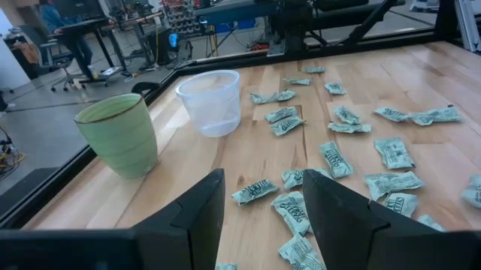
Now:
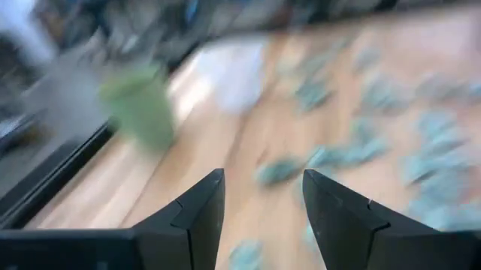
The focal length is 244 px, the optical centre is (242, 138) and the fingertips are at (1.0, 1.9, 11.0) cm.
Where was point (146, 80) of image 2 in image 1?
[128, 105]
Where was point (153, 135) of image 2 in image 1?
[134, 159]
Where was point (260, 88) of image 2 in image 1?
[238, 116]
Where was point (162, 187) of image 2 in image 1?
[143, 208]
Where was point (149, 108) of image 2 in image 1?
[130, 132]
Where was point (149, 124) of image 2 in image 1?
[131, 147]
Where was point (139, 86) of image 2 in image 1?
[122, 111]
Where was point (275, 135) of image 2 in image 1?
[254, 160]
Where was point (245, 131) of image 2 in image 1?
[224, 156]
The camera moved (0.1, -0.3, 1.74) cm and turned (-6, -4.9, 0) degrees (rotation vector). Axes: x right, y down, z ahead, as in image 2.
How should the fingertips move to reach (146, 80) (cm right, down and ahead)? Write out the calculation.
In image 1: (128, 105)
Lens distortion: small
Without the rotation = (128, 105) rotated by (6, 4.9, 0) degrees = (151, 80)
Shift in x = 151 - 146 = 5 px, too small to triangulate
Depth: about 31.0 cm
Right of the camera = (x - centre x) * depth / focal length = (146 - 242) * 31.0 / 244 = -12.2 cm
Down from the camera = (y - centre y) * depth / focal length = (80 - 138) * 31.0 / 244 = -7.4 cm
Offset = (right, down, depth) - fingertips = (-12.2, -7.4, 31.0) - (1.0, 1.9, 11.0) = (-13.2, -9.3, 20.0) cm
If I closed now, would that point be between the fingertips? no
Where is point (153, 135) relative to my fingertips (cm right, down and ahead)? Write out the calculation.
In image 1: (134, 159)
Lens distortion: small
Without the rotation = (134, 159) rotated by (6, 4.9, 0) degrees = (158, 133)
Shift in x = 158 - 153 = 5 px, too small to triangulate
Depth: about 31.9 cm
Right of the camera = (x - centre x) * depth / focal length = (153 - 242) * 31.9 / 244 = -11.6 cm
Down from the camera = (y - centre y) * depth / focal length = (135 - 138) * 31.9 / 244 = -0.4 cm
Offset = (right, down, depth) - fingertips = (-11.6, -0.4, 31.9) - (1.0, 1.9, 11.0) = (-12.6, -2.3, 20.9) cm
If I closed now, would that point be between the fingertips? no
